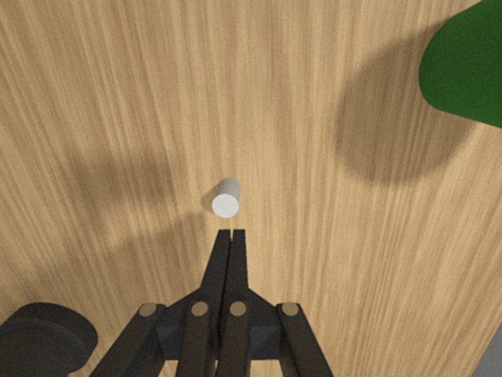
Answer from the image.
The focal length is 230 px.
> sideways + vertical offset from gripper axis to the cap seen at x=227, y=198
Left: 0.3 in, up: 0.1 in
> Could you say whether pixel x=347, y=302 or pixel x=493, y=111 is closer to the end effector tips?
Pixel x=493, y=111
> Where does pixel x=57, y=4 sit relative to the end effector, in its frame, along all three axes?
Left: 4.2 in, up: 4.5 in, forward: 3.1 in
> With 4 in more along my pointing direction, would I still be short of the cap seen at x=227, y=198? Write 1 for yes and 0 for no.
0
